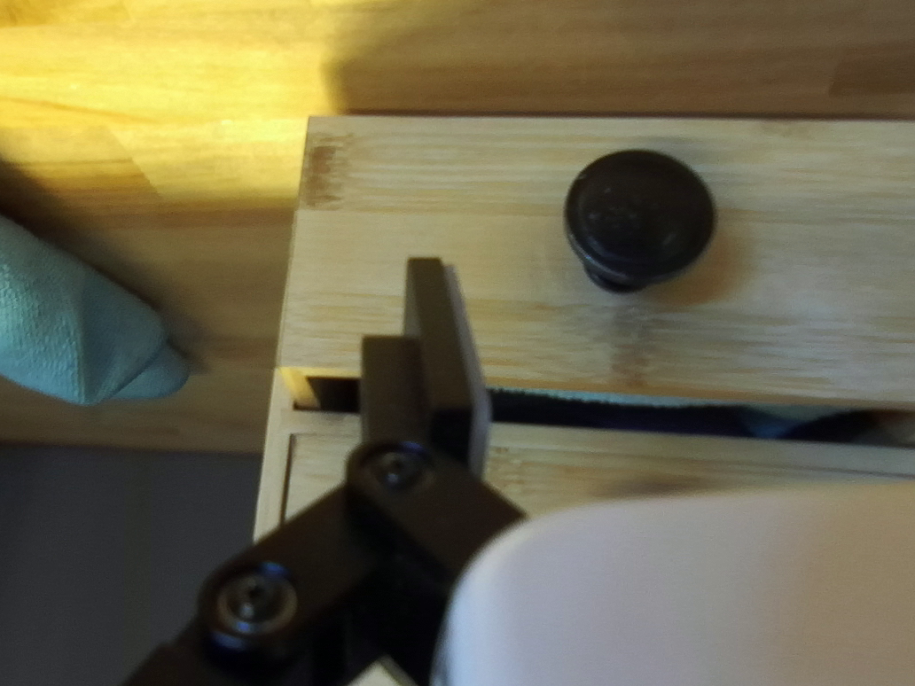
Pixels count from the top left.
What's the actual width across the black knob at (x=637, y=219) in metres? Round it.
Answer: 0.03 m
